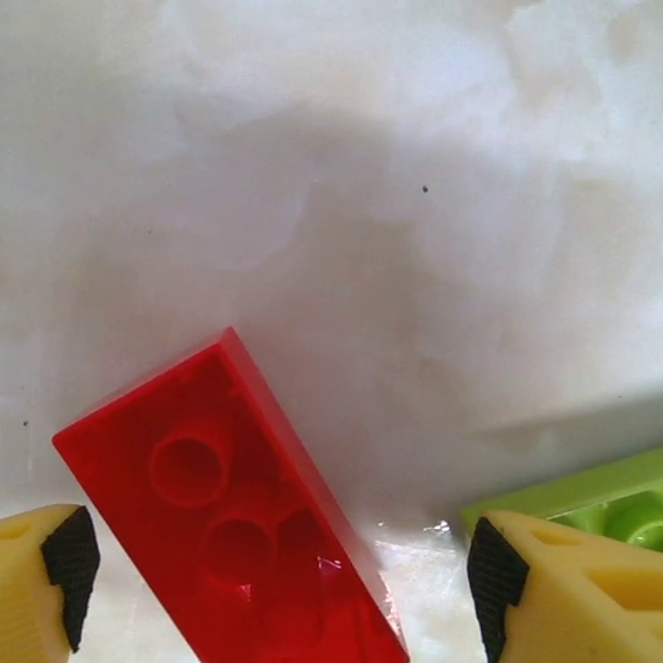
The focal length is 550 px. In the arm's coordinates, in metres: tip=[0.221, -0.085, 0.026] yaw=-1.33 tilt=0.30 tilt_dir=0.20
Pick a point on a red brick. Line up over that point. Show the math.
Red brick: at (238, 525)
Going straight down, the gripper lands at: (281, 534)
Offset right in the image ≈ -0.007 m
Offset up in the image ≈ 0.004 m
Image right, in the arm's axes = (cos(yaw), sin(yaw)) = (cos(-1.33), sin(-1.33)) = (0.238, -0.971)
Image up, in the arm's axes = (-sin(yaw), cos(yaw)) = (0.971, 0.238)
Move = offset right × image right + offset up × image up = -0.007 × (0.238, -0.971) + 0.004 × (0.971, 0.238) = (0.002, 0.008) m
Target = tip + move = (0.221, -0.085) + (0.002, 0.008) = (0.223, -0.077) m
Length of the move = √(0.002² + 0.008²) = 0.008 m
Lined up to begin with (within 0.02 m)? 0.008 < 0.02, so yes
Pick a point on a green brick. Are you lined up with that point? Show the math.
Green brick: at (638, 500)
Going straight down, the gripper lands at: (281, 534)
Offset right in the image ≈ 0.067 m
Offset up in the image ≈ 0.003 m
Image right, in the arm's axes = (cos(yaw), sin(yaw)) = (cos(-1.33), sin(-1.33)) = (0.238, -0.971)
Image up, in the arm's axes = (-sin(yaw), cos(yaw)) = (0.971, 0.238)
Move = offset right × image right + offset up × image up = 0.067 × (0.238, -0.971) + 0.003 × (0.971, 0.238) = (0.019, -0.064) m
Target = tip + move = (0.221, -0.085) + (0.019, -0.064) = (0.240, -0.149) m
Length of the move = √(0.019² + (-0.064)²) = 0.067 m
Lined up (within 0.02 m)? 0.067 ≥ 0.02, so no
